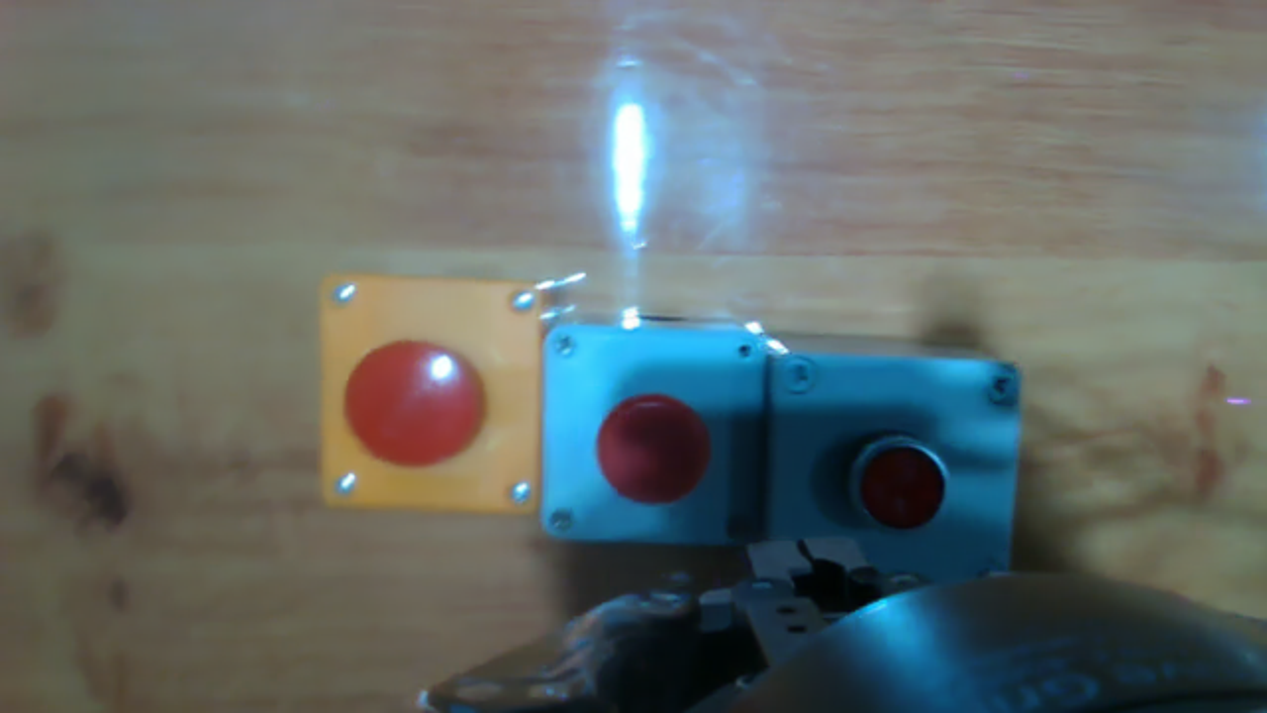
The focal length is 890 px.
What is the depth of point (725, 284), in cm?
35.4
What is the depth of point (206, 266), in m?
0.36
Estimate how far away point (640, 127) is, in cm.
34.8
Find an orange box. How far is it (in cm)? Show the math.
Location: (468, 315)
Endpoints: (429, 278), (429, 509)
Size in the image = 509 - 278 = 231 px
Actual size ≈ 7.6 cm
Distance from the camera = focal length * actual size / size in the image = 890 * 7.6 / 231 = 29.3 cm
